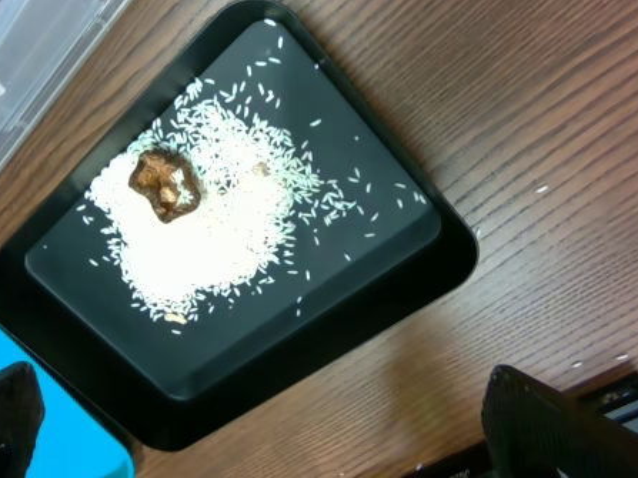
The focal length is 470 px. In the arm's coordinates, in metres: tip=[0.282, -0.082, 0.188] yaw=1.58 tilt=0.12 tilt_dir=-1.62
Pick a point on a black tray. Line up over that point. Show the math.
Black tray: pixel (173, 385)
Going straight down, the gripper lands at: (301, 145)
Error right in the picture ≈ -0.092 m
Error up in the picture ≈ -0.196 m
Picture right, in the arm's axes = (cos(yaw), sin(yaw)) = (cos(1.58), sin(1.58)) = (-0.009, 1.000)
Picture up, in the arm's axes = (-sin(yaw), cos(yaw)) = (-1.000, -0.009)
Move = error right × picture right + error up × picture up = -0.092 × (-0.009, 1.000) + (-0.196) × (-1.000, -0.009) = (0.197, -0.090) m
New position = tip + move = (0.282, -0.082) + (0.197, -0.090) = (0.479, -0.172) m
Length of the move = √(0.197² + (-0.090)²) = 0.217 m
Lined up to begin with (within 0.02 m)? 0.217 ≥ 0.02, so no
